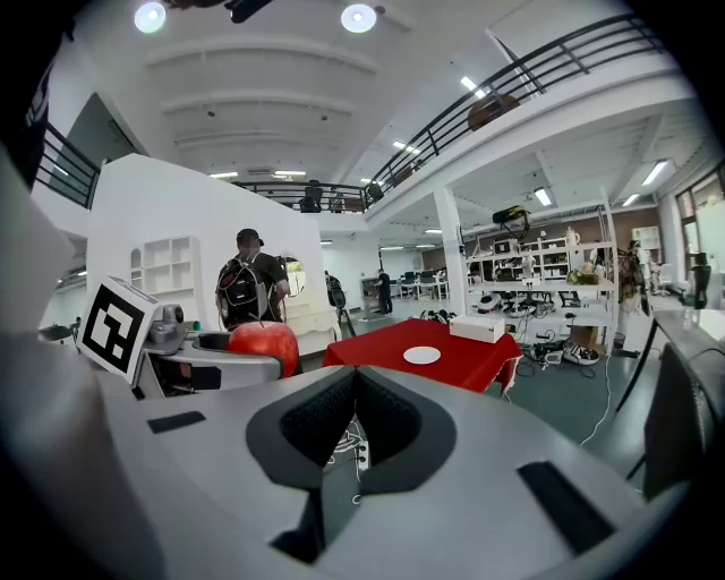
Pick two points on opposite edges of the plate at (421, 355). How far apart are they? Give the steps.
True size ≈ 15.3 cm
Edges: (403, 355), (440, 355)
Size in the image = 440 − 403 = 37 px
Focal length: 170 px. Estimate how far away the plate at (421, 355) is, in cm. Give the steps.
Depth = focal length × true size ÷ size in the image = 170 × 15.3 ÷ 37 = 70.3 cm
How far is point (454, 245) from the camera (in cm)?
239.6
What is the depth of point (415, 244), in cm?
631.6
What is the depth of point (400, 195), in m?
3.18
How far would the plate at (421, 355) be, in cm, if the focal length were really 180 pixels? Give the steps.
Depth = focal length × true size ÷ size in the image = 180 × 15.3 ÷ 37 = 74.4 cm
